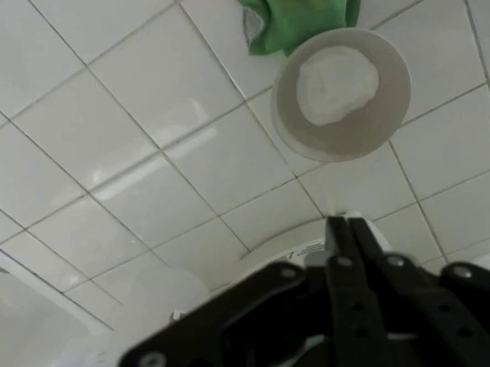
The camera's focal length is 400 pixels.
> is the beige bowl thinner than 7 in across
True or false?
true
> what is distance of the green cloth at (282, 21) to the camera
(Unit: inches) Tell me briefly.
13.9 in or so.
